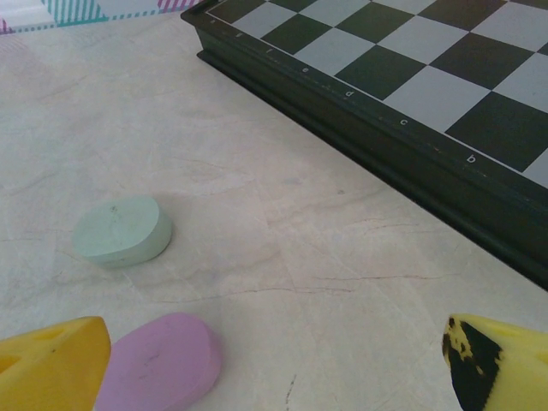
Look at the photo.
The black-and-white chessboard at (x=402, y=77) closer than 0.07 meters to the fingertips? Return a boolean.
False
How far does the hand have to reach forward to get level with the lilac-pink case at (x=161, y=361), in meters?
0.038 meters
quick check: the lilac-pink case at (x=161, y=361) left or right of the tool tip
Left
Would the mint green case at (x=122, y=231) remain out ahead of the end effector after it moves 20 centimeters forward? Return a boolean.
False
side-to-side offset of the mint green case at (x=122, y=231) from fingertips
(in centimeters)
Left by 9.1 centimeters
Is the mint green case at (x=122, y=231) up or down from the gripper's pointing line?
Down
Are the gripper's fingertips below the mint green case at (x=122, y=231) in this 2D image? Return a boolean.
True
